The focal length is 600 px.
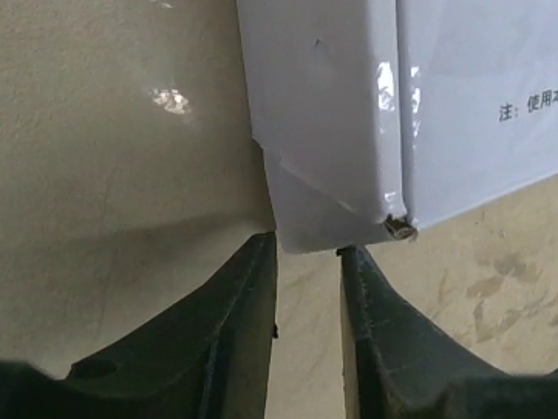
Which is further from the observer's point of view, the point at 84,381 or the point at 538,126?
the point at 538,126

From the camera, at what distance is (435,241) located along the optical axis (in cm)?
21.0

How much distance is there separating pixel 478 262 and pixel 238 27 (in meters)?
0.132

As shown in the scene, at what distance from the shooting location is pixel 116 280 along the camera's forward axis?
160 millimetres

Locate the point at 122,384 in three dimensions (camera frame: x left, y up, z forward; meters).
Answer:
(0.017, -0.019, 0.069)

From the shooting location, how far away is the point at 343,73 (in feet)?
0.344

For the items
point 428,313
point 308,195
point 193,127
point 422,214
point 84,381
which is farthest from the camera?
point 428,313

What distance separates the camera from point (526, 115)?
114mm

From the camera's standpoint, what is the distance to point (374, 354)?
0.081m

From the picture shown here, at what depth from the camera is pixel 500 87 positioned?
0.353 feet

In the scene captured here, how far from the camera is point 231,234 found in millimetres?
170

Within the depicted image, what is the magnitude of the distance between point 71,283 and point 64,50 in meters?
0.057

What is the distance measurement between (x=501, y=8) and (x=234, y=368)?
7.7 centimetres

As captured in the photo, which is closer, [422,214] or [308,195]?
[422,214]

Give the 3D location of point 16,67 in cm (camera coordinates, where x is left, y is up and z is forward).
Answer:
(5.5, 3.0, 13.1)

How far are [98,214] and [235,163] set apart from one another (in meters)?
0.037

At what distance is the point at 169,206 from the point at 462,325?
13.3cm

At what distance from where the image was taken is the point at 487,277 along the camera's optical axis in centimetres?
23.0

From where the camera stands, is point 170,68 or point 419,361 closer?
point 419,361

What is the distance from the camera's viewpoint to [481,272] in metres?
0.228

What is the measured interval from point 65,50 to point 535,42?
99 millimetres

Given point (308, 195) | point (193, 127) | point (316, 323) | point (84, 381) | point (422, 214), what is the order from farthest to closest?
point (316, 323) → point (193, 127) → point (308, 195) → point (422, 214) → point (84, 381)

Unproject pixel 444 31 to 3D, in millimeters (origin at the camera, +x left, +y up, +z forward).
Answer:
(-28, 30, 97)
